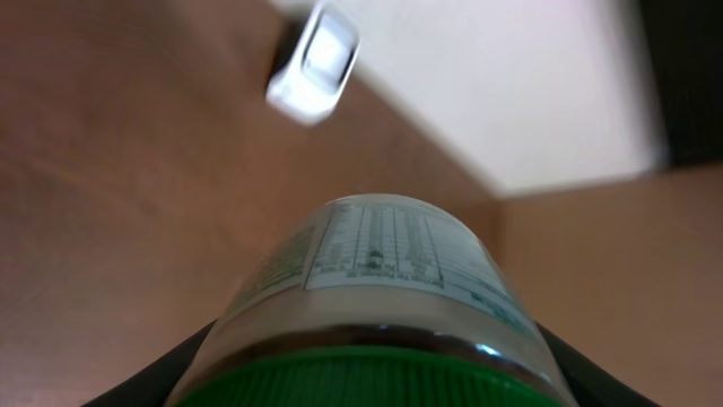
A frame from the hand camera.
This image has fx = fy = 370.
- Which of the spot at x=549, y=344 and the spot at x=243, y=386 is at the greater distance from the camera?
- The spot at x=549, y=344
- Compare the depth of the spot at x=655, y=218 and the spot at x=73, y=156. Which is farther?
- The spot at x=655, y=218
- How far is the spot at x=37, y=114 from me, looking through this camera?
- 31.1 centimetres
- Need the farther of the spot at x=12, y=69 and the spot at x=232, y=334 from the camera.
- The spot at x=12, y=69
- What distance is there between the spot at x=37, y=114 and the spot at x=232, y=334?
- 37.2 centimetres
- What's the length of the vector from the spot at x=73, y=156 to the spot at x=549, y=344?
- 39.9 centimetres
